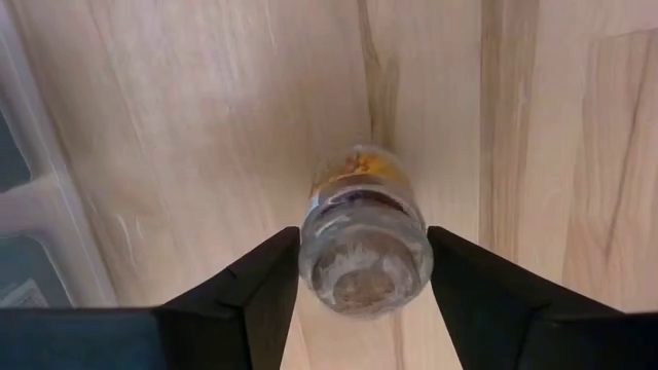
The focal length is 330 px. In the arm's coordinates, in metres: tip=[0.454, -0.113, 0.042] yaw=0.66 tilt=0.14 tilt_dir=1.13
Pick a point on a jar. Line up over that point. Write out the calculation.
Jar: at (366, 250)
Going straight down, the gripper lands at: (362, 246)
Error right in the picture ~ -0.004 m
Error up in the picture ~ 0.009 m
Picture right, in the arm's axes = (cos(yaw), sin(yaw)) = (cos(0.66), sin(0.66)) = (0.790, 0.613)
Picture up, in the arm's axes = (-sin(yaw), cos(yaw)) = (-0.613, 0.790)
Move = error right * picture right + error up * picture up = -0.004 * (0.790, 0.613) + 0.009 * (-0.613, 0.790) = (-0.009, 0.005) m
New position = tip + move = (0.454, -0.113) + (-0.009, 0.005) = (0.445, -0.108) m
Length of the move = sqrt((-0.009)**2 + 0.005**2) = 0.010 m
Already lined up (within 0.02 m)? 0.010 < 0.02, so yes
